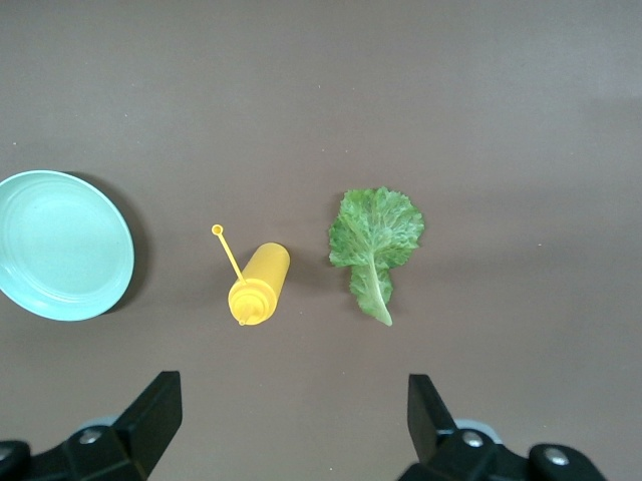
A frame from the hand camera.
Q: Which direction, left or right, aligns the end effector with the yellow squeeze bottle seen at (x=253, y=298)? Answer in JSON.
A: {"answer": "left"}
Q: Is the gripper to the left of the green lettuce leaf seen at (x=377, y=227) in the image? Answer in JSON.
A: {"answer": true}
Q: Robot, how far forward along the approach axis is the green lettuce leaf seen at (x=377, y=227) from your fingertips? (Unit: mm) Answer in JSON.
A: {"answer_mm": 325}
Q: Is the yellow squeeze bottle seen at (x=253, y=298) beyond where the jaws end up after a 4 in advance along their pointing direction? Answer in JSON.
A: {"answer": true}
